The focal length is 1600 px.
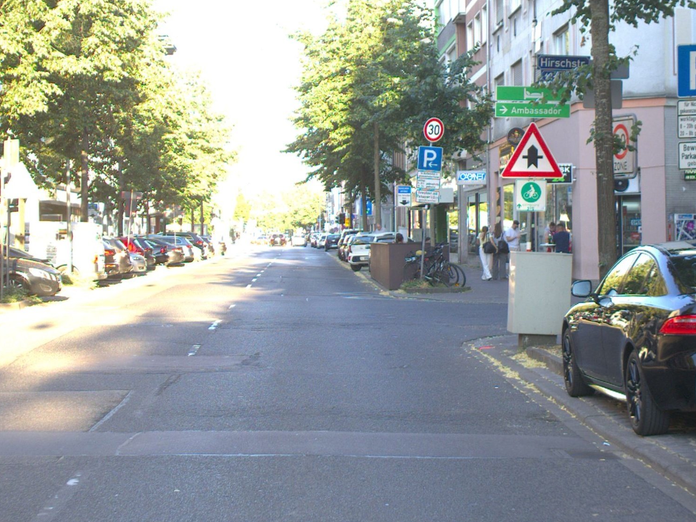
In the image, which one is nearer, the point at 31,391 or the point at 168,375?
the point at 31,391

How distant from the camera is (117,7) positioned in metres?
31.6

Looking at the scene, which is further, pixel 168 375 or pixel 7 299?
pixel 7 299

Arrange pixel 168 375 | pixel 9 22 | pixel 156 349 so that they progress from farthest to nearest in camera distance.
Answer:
pixel 9 22 → pixel 156 349 → pixel 168 375

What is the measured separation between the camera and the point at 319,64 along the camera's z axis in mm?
68262

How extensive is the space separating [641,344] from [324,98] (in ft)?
191

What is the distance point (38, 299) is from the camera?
33.4m

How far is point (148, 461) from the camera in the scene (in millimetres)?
10806

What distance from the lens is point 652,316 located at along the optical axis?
37.0 ft

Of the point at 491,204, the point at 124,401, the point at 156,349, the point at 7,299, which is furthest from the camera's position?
the point at 491,204

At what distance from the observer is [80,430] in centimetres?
1244

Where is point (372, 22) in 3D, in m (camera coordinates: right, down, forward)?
(1.01, -9.88, 67.01)

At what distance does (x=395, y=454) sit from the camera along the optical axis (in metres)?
11.3

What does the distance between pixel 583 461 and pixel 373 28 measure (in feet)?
195

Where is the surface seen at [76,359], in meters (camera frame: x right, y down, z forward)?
(-3.28, 1.18, 19.28)

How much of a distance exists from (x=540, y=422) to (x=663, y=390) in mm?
2297

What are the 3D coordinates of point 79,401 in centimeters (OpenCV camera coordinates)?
(-242, 127, 1444)

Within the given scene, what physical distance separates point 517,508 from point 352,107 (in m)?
57.8

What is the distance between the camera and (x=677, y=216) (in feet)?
124

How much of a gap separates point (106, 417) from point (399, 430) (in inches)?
95.8

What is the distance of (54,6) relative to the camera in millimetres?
31591

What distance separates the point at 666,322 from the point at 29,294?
76.0 feet
